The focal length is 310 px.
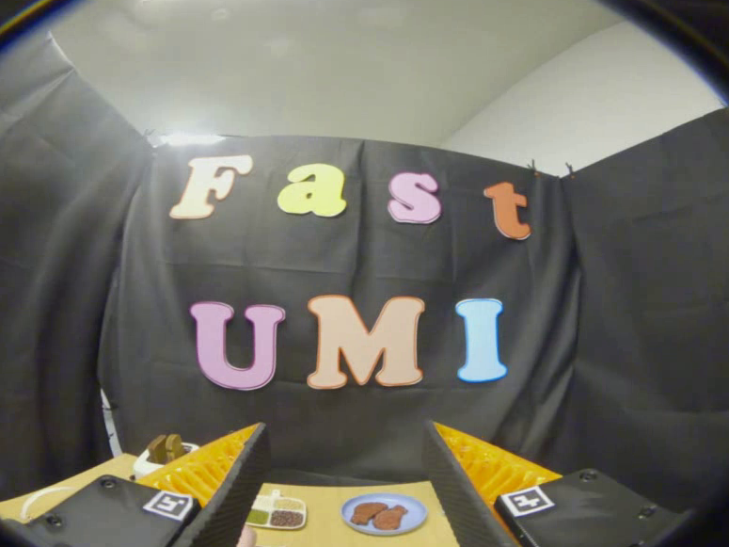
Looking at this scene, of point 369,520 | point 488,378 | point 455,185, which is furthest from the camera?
point 455,185

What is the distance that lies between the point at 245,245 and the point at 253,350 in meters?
0.379

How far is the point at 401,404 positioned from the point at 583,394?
2.207ft

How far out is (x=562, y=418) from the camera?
0.822m

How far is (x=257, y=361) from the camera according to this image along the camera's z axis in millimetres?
819

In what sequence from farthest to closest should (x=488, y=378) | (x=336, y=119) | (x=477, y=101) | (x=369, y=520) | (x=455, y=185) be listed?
(x=336, y=119), (x=477, y=101), (x=455, y=185), (x=488, y=378), (x=369, y=520)

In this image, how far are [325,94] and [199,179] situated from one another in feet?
5.381

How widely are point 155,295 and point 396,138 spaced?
261.1cm

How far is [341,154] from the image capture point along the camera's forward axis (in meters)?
1.100

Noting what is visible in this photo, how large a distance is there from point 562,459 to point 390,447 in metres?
0.680

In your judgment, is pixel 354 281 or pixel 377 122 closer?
pixel 354 281

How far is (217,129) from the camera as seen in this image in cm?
225.1

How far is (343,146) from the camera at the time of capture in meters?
1.118

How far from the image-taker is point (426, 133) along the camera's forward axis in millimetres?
2597

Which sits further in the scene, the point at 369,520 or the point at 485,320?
the point at 485,320

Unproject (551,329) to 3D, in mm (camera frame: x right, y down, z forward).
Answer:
(666, 203, 931)

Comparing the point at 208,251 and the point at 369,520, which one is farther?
the point at 208,251

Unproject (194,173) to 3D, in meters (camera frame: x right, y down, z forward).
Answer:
(-0.644, -0.464, 1.007)

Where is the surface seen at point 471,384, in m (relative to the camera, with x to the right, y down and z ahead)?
(0.341, 0.388, 0.863)

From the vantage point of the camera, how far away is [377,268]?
0.957 m

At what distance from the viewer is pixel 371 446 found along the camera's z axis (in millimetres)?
780

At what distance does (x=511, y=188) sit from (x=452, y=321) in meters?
0.695

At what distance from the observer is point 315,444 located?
762mm
